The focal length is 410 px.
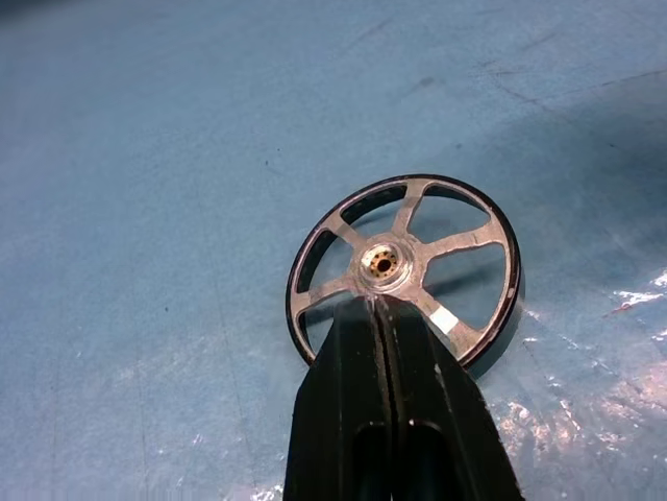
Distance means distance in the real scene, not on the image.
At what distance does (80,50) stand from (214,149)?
170mm

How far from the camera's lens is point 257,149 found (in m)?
0.215

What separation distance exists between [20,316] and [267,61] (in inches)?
7.57

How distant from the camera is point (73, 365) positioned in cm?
17.5

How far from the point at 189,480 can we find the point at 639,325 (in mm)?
166

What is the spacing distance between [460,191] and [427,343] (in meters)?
0.088

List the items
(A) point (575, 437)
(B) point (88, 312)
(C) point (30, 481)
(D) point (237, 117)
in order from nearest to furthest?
(A) point (575, 437) < (C) point (30, 481) < (B) point (88, 312) < (D) point (237, 117)

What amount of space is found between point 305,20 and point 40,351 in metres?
0.241

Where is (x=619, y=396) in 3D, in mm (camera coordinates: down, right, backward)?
(46, 91, -130)

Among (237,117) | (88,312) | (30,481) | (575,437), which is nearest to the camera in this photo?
(575,437)

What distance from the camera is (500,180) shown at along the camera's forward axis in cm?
18.0

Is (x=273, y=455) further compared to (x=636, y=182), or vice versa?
(x=636, y=182)

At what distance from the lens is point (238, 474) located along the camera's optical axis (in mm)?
143

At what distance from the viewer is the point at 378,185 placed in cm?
16.8

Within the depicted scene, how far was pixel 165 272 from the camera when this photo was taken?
0.619ft

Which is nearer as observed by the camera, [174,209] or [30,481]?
[30,481]

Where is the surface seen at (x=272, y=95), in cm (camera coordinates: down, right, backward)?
(-9.0, -3.5, -23.5)

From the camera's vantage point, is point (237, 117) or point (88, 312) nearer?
point (88, 312)

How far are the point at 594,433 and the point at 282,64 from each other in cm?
23.6

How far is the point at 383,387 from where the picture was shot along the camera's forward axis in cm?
6.7

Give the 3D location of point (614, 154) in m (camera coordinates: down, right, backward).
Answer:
(-0.042, 0.121, -0.175)

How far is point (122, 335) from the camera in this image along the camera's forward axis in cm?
17.8

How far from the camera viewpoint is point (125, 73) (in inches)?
10.76
